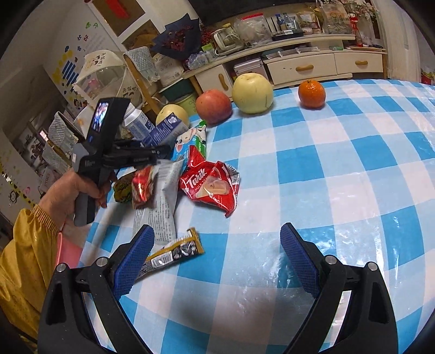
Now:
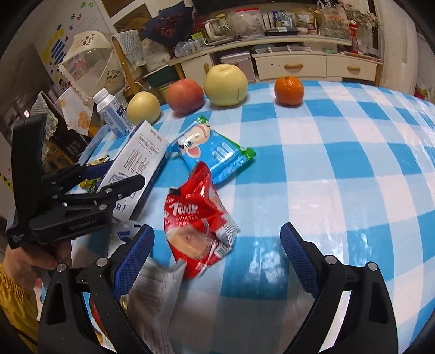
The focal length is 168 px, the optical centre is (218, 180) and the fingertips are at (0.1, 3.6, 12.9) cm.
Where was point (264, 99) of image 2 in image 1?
[290, 103]
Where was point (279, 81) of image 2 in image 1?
[302, 86]
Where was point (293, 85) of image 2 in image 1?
[315, 88]
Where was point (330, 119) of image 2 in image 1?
[352, 117]
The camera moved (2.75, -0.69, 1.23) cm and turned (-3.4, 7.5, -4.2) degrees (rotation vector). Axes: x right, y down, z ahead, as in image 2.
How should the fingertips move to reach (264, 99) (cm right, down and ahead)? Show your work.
In image 1: (290, 103)
Lens distortion: too large to triangulate
Depth by eye: about 27.2 cm
Right of the camera: about 8.4 cm
Down from the camera: about -14.7 cm
From the fingertips = (right, down, depth) - fingertips = (8.4, -14.7, 27.2) - (0.1, 3.6, 12.9) = (8.3, -18.3, 14.3) cm
Between the fingers? no
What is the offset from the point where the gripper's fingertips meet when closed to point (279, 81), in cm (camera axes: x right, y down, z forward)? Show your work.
In image 1: (302, 86)
Lens distortion: too large to triangulate
Depth by eye: about 22.3 cm
Right of the camera: about 9.8 cm
Down from the camera: about -15.8 cm
From the fingertips = (right, down, depth) - fingertips = (9.8, -15.8, 22.3) - (0.1, 3.6, 12.9) = (9.7, -19.4, 9.4) cm
Between the fingers? no
